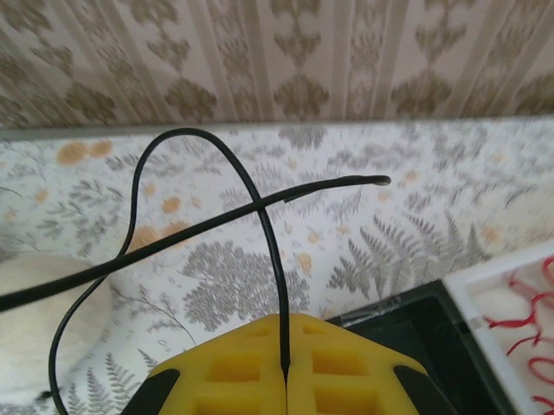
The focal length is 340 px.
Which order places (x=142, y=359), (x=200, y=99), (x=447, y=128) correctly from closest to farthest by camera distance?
(x=142, y=359)
(x=447, y=128)
(x=200, y=99)

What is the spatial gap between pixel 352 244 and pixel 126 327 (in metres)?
0.23

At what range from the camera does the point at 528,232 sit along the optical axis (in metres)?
0.33

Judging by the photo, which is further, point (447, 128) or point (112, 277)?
point (447, 128)

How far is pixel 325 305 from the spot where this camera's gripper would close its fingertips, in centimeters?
22.9

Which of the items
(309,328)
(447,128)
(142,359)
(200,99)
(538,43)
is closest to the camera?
(309,328)

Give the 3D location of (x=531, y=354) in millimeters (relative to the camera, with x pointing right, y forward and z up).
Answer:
(206, 274, -120)

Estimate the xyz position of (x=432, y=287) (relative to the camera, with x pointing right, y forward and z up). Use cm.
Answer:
(10.6, 23.3, -5.5)

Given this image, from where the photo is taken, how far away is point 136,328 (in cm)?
32.0

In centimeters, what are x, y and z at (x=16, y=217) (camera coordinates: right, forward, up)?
(-31.5, 39.8, -1.1)

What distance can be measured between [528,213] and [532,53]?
0.16m

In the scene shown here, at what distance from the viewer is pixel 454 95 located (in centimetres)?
39.3

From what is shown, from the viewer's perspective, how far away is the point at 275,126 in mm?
428

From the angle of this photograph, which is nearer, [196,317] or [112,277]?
[196,317]

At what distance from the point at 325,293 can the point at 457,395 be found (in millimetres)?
127

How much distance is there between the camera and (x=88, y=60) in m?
0.39

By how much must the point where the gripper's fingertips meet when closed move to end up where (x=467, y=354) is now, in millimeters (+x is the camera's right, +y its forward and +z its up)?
(118, 119, -59)

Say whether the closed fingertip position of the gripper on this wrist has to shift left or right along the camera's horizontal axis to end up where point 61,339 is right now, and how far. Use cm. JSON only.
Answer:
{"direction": "left", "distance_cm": 16.3}

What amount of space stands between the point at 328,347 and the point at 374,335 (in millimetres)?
247

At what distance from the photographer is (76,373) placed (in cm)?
30.4

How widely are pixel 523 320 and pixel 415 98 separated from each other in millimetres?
259

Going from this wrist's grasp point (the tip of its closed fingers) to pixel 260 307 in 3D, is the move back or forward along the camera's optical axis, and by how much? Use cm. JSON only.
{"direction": "forward", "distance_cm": 22.3}

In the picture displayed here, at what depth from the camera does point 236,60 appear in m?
0.38

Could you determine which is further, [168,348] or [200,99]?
[200,99]

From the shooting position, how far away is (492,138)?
0.38 metres

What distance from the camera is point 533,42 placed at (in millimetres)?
331

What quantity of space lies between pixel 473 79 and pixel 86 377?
0.49m
